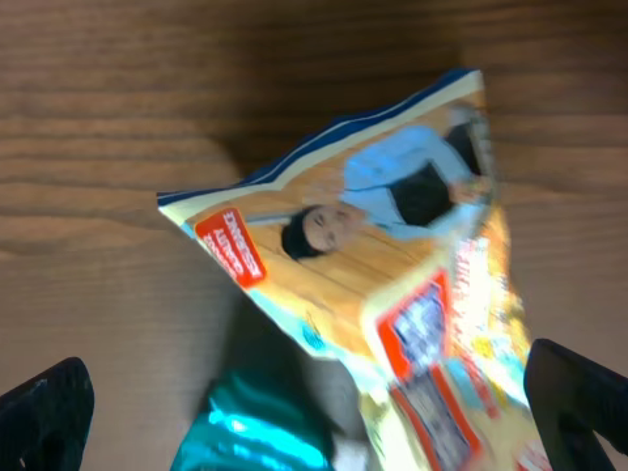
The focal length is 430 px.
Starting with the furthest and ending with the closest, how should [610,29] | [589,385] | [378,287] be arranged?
[610,29]
[378,287]
[589,385]

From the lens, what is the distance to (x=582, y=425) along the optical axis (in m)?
0.081

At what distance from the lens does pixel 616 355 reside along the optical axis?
196mm

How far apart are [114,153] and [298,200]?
0.105 metres

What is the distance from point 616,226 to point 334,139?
0.439ft

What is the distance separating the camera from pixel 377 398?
0.137 metres

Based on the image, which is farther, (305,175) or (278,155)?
(278,155)

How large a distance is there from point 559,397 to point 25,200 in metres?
0.225

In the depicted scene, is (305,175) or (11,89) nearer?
(305,175)

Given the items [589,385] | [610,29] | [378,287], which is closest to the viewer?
[589,385]

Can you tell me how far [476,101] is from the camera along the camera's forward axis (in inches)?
6.50

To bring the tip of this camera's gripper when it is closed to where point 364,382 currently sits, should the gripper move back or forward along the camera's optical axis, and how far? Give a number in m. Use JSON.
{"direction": "forward", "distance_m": 0.041}

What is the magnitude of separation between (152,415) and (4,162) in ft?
0.469

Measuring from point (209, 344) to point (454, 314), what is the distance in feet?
0.371

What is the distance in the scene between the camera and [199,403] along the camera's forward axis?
0.681ft

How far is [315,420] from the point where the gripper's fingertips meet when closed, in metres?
0.125

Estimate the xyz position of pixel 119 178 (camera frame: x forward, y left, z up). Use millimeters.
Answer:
(195, 91, 27)

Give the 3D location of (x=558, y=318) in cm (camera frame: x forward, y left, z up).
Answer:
(19.5, -11.0, -3.8)

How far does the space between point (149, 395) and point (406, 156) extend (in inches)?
6.61

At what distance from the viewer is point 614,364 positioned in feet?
0.644

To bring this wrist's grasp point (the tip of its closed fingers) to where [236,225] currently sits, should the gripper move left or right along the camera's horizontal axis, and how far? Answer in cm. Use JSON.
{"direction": "left", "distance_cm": 2.2}

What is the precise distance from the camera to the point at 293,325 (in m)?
0.137

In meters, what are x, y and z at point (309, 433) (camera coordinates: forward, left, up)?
(0.203, 0.002, -0.095)

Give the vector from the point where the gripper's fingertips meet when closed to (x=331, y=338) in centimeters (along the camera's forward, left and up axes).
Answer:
(3.7, -0.9, 0.3)

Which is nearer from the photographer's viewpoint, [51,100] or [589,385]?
[589,385]

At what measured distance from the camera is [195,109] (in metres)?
0.190

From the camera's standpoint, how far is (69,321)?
8.09 inches
